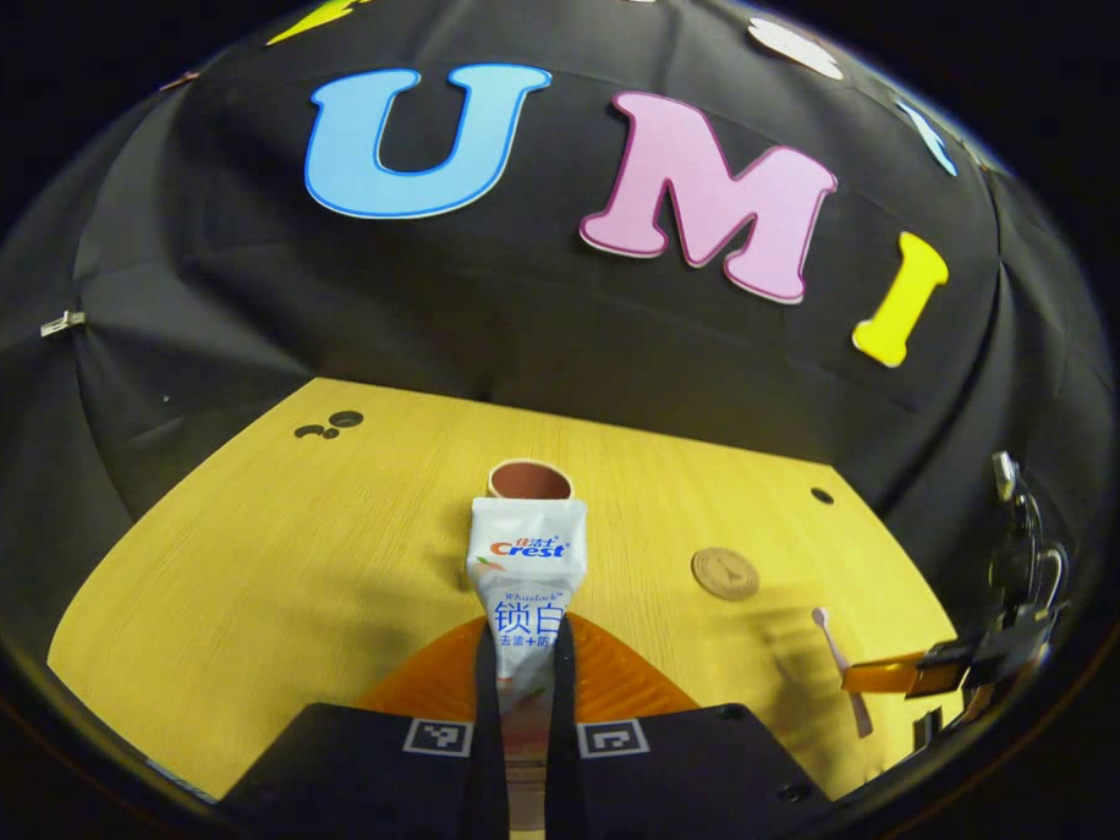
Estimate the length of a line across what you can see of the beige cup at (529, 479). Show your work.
Real span ≈ 7.1 cm
Opposite edges: (489, 478), (569, 481)
Span in pixels = √((569 − 489)² + (481 − 478)²) = 80 px
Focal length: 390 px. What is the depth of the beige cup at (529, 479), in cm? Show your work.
Distance = focal length × real span / span in pixels = 390 × 7.1 / 80 = 34.6 cm
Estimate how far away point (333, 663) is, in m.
0.23
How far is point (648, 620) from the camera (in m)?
0.32
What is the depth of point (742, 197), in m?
0.36
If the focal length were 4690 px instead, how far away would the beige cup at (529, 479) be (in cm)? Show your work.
Distance = focal length × real span / span in pixels = 4690 × 7.1 / 80 = 416.2 cm
